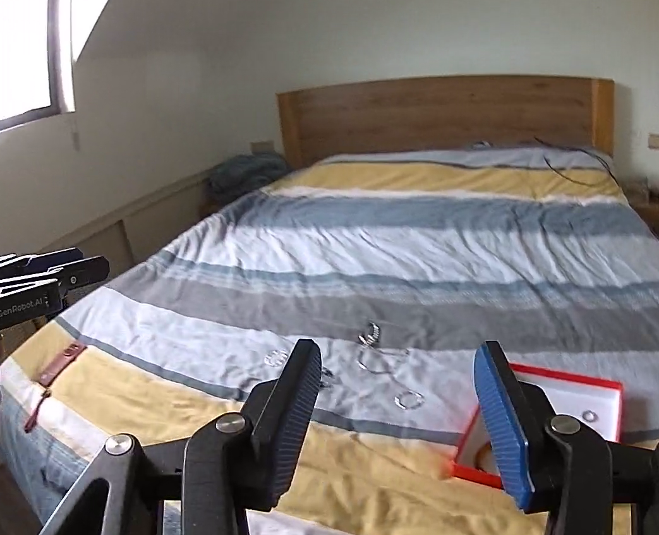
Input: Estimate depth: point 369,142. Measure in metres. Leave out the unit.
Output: 2.05
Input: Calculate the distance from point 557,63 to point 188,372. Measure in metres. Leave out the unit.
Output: 2.04
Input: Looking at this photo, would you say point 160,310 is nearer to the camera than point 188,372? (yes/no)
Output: no
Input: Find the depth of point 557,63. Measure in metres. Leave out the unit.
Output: 1.52
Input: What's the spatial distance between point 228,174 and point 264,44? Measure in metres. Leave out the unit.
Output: 0.83
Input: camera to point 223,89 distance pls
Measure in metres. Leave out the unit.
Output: 2.30
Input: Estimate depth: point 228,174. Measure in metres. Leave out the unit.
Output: 2.21
